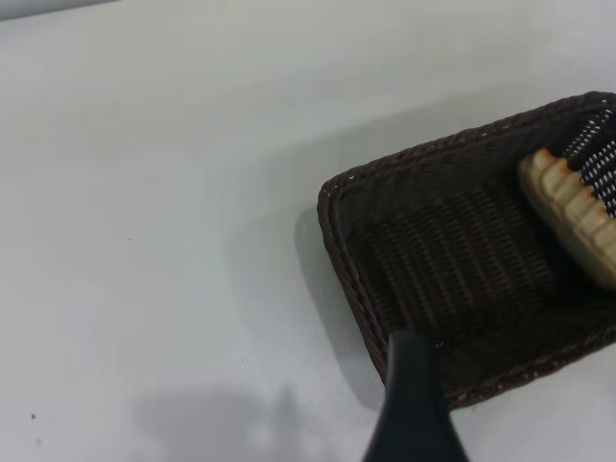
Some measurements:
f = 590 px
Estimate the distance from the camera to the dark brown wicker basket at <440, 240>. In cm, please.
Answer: 54.9 centimeters.
